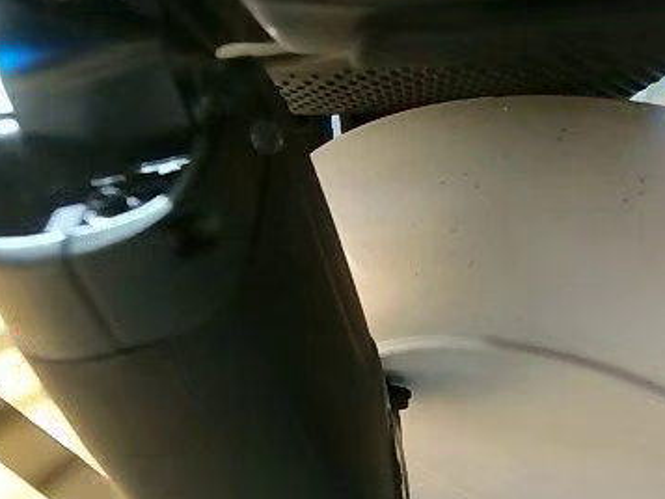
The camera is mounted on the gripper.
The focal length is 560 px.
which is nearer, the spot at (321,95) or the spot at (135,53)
Closer: the spot at (135,53)
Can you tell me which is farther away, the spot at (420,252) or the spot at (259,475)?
My answer is the spot at (420,252).
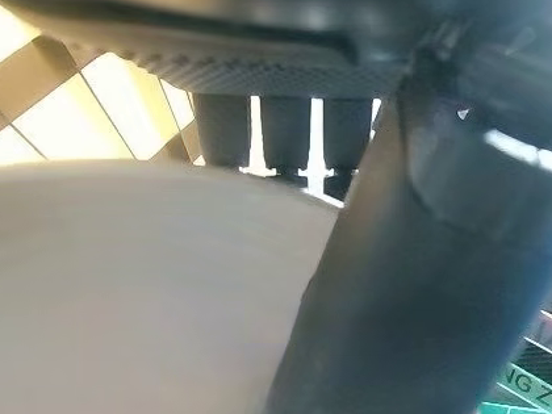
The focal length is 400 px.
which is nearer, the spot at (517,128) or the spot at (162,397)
Closer: the spot at (517,128)
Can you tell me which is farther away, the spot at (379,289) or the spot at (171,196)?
My answer is the spot at (171,196).
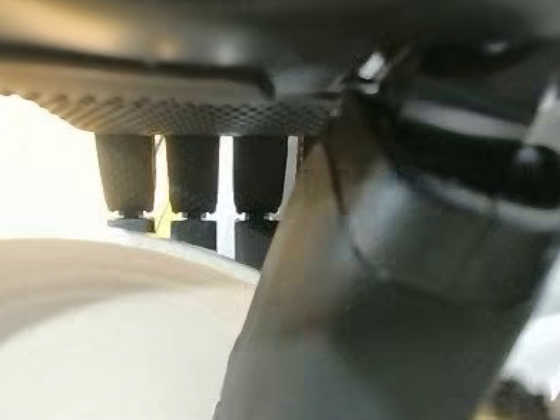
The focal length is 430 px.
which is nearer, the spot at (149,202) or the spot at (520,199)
Closer: the spot at (520,199)
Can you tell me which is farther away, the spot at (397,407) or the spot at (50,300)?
My answer is the spot at (50,300).
